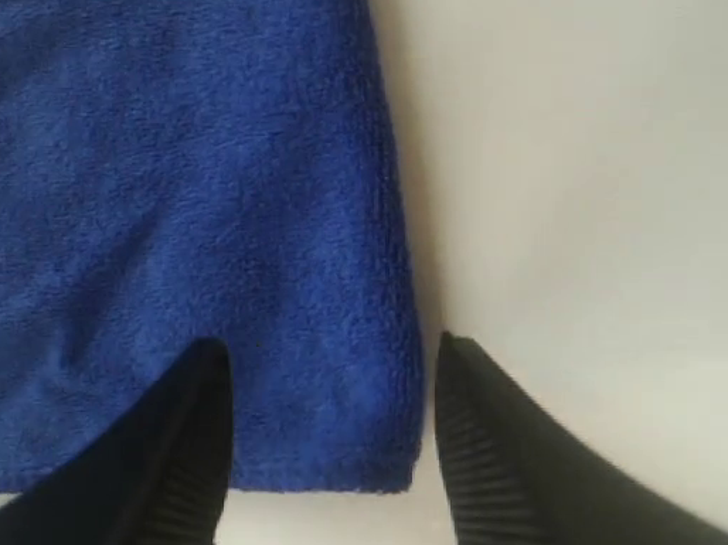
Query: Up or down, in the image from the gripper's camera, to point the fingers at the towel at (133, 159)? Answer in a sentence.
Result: I'd say up.
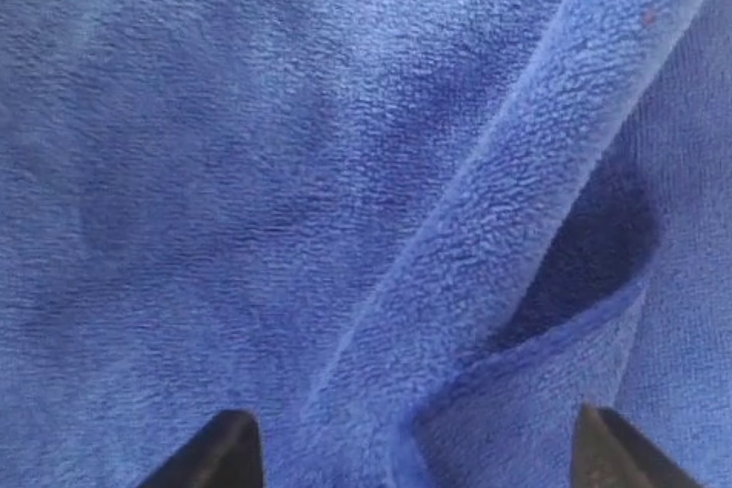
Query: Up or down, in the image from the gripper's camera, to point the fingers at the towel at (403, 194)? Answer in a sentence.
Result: I'd say up.
